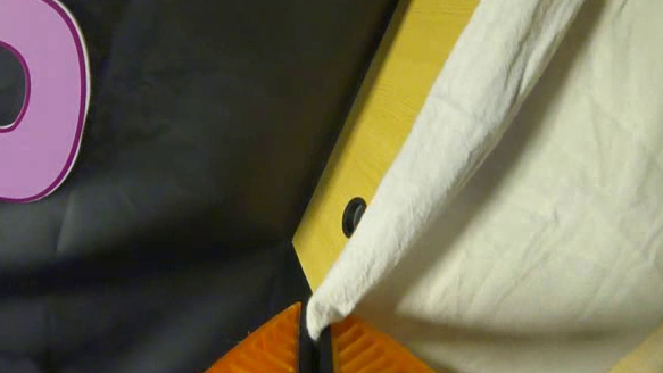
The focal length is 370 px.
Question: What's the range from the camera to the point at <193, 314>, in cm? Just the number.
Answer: 44.4

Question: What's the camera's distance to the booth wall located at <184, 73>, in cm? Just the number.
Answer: 32.7

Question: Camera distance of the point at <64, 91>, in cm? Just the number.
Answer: 27.3

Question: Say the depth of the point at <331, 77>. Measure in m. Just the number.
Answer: 0.413

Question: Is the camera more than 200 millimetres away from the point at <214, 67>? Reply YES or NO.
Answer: YES

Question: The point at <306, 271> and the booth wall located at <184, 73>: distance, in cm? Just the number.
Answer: 35.0

